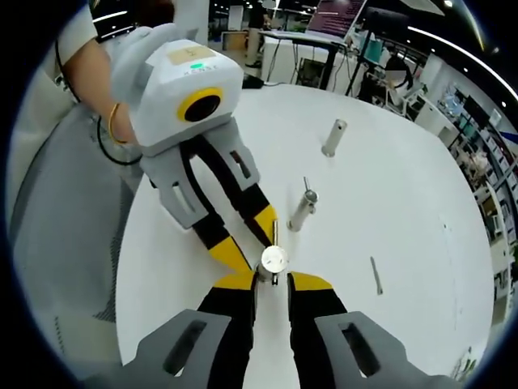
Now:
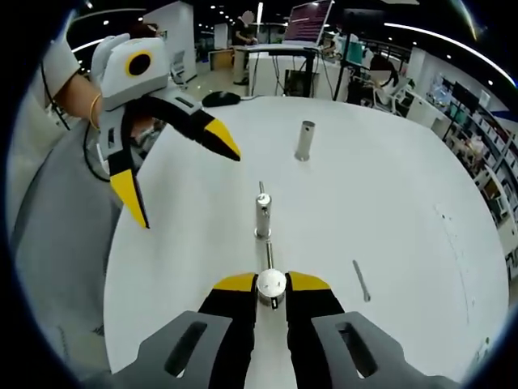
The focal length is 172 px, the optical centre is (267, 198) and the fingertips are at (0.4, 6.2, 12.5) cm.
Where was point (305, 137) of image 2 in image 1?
[335, 135]
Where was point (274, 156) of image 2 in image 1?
[302, 149]
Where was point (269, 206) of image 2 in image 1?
[314, 202]
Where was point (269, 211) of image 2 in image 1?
[314, 207]
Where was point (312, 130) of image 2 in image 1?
[343, 129]
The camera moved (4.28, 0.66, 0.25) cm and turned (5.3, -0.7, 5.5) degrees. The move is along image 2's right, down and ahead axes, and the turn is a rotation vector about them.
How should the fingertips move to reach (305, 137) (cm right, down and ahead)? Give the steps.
In image 1: (335, 135)
Lens distortion: too large to triangulate
Estimated depth: about 24.0 cm
Right of the camera: about 5.6 cm
Down from the camera: about -9.0 cm
From the fingertips = (right, down, depth) - fingertips = (5.6, -9.0, 24.0) - (0.4, 6.2, 12.5) = (5.2, -15.2, 11.5) cm
Would closing now pinch that exact spot? no
